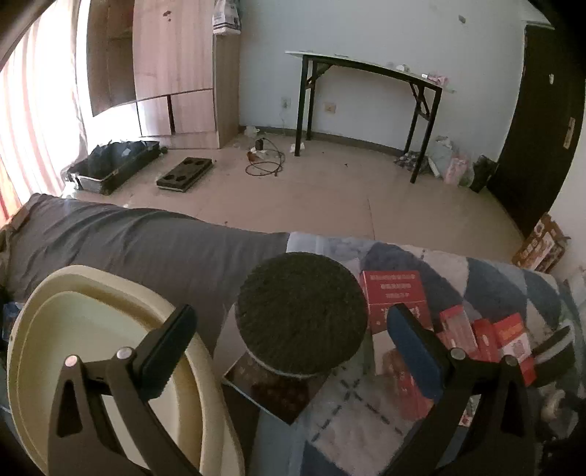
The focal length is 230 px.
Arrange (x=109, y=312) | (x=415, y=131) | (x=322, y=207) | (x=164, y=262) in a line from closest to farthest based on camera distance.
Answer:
(x=109, y=312), (x=164, y=262), (x=322, y=207), (x=415, y=131)

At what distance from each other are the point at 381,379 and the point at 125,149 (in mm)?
1873

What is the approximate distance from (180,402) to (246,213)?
0.942m

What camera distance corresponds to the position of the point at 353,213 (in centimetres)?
107.7

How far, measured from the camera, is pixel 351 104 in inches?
59.63

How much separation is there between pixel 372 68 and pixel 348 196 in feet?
2.837

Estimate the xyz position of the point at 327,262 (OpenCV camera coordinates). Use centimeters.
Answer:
(2.1, 1.1, 12.6)

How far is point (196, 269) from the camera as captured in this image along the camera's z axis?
0.209 metres

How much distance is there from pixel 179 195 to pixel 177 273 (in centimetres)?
104.9

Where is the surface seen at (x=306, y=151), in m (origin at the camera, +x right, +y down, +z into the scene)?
(0.119, -0.675, 1.572)

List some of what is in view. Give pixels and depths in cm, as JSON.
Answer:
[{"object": "black folding table", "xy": [369, 69], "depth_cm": 107.5}]

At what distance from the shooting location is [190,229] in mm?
247

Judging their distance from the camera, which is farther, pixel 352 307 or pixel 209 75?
pixel 209 75

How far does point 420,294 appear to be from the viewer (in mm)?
168

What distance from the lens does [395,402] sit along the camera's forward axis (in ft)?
0.426

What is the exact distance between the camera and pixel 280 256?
0.128m

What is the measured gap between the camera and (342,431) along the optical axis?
119 mm

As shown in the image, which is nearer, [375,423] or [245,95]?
[375,423]
